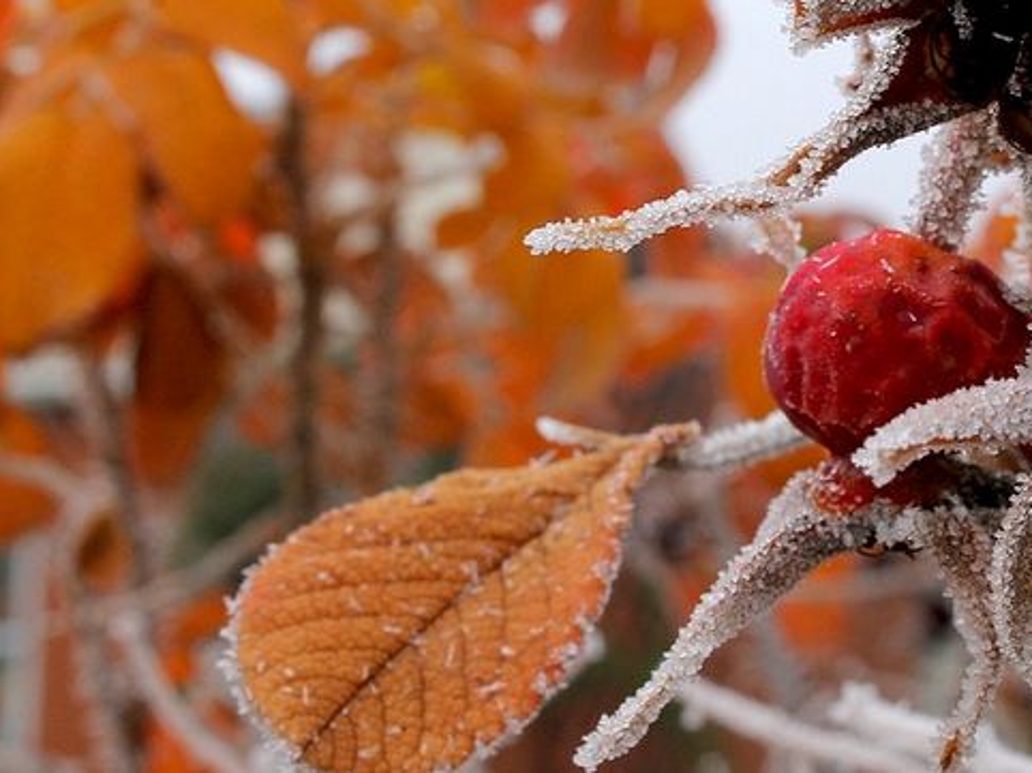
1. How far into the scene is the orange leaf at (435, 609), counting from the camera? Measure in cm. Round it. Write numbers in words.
nineteen centimetres
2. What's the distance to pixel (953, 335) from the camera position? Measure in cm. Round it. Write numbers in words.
seventeen centimetres
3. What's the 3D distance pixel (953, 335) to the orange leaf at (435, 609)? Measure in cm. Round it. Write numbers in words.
five centimetres
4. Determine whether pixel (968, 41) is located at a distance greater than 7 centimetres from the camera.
yep
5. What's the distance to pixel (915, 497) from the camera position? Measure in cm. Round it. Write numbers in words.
seventeen centimetres
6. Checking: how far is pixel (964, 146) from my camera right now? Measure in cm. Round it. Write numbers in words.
eighteen centimetres
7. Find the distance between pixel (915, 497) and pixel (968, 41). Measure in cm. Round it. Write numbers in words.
three centimetres
